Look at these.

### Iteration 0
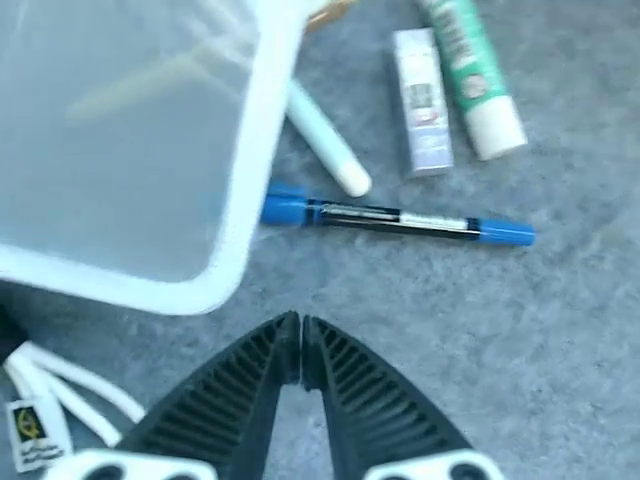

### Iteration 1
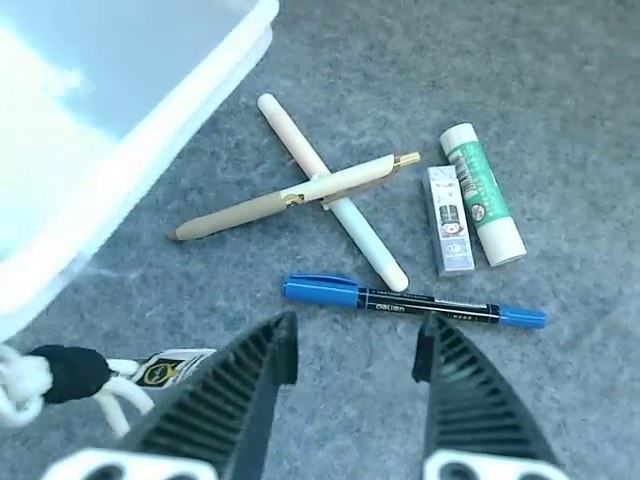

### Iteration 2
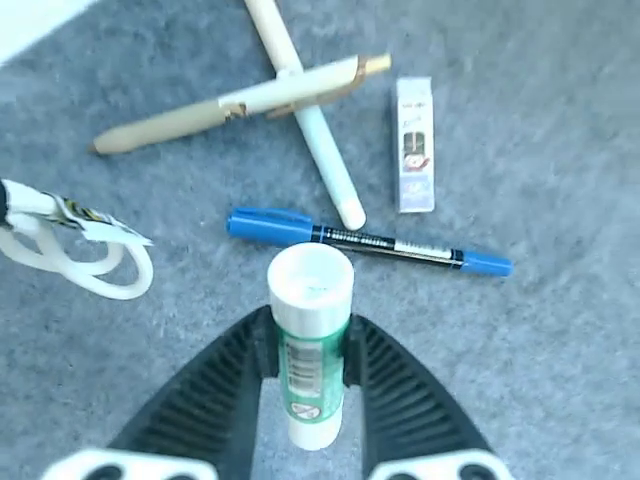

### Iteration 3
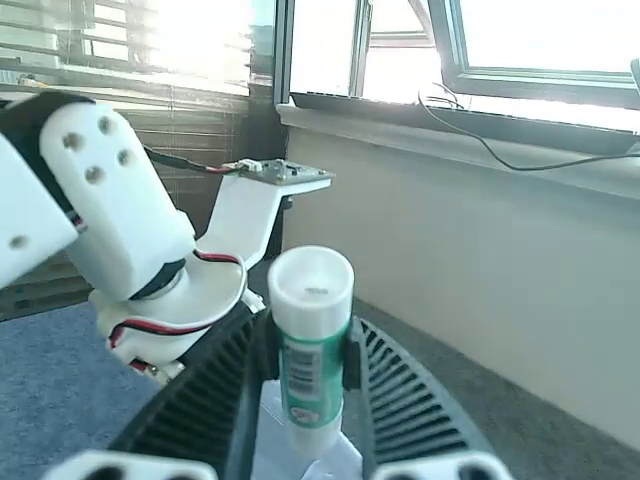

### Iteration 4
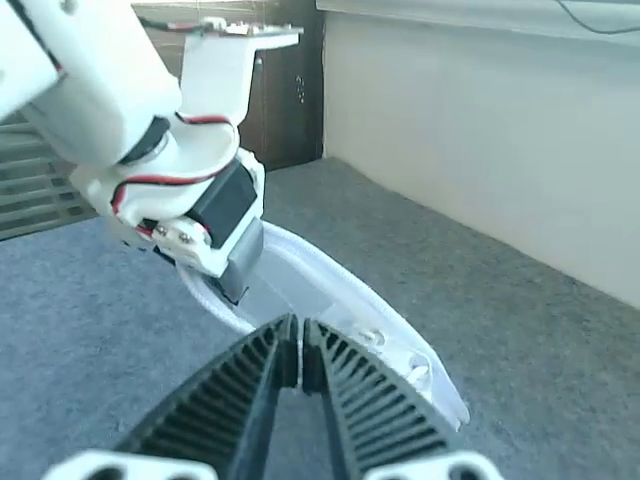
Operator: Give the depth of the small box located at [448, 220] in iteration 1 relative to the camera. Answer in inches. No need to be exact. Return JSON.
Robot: {"result_in": 10}
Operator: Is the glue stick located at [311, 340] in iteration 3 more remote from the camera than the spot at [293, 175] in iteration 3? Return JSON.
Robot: {"result": false}
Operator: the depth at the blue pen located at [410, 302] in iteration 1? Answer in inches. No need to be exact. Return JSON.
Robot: {"result_in": 9}
